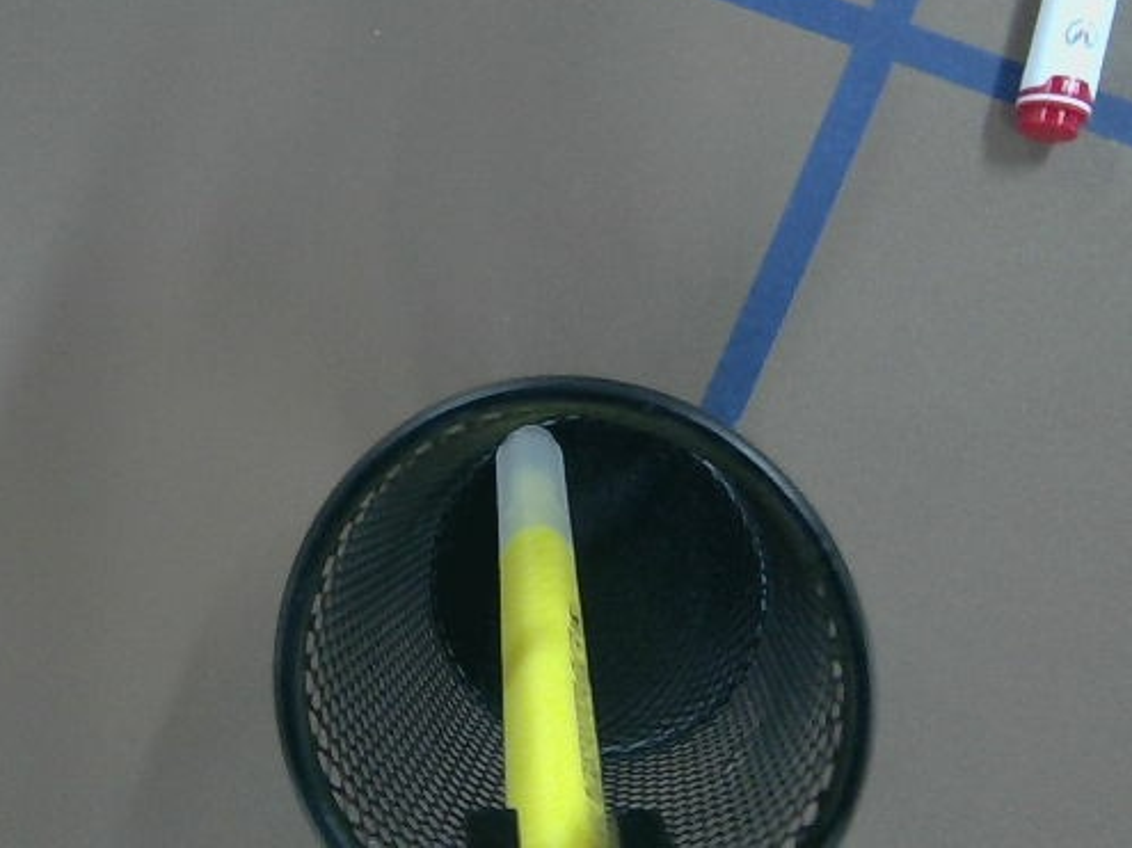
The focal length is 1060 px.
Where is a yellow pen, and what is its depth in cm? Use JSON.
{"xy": [554, 778], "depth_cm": 15.5}
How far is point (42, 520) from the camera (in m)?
0.276
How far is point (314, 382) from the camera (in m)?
0.269
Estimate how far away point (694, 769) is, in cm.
21.9
